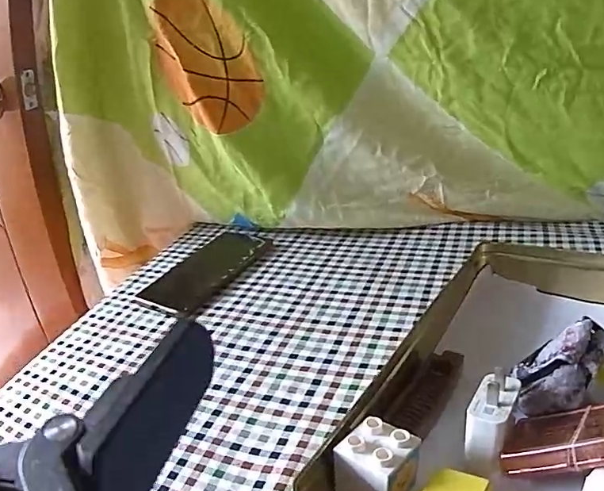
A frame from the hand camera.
Seen from the camera, the crumpled dark wrapper @ x=562, y=366 lies at a depth of 23.0cm.
Relative to the camera, the surface at x=315, y=166 sits at a depth of 52.4cm.
The z-distance from the camera to the gold tin tray @ x=395, y=371 is 28.2cm.
Between the dark phone @ x=204, y=270 and the copper-coloured box @ x=574, y=446, the more distant from the lens is the dark phone.
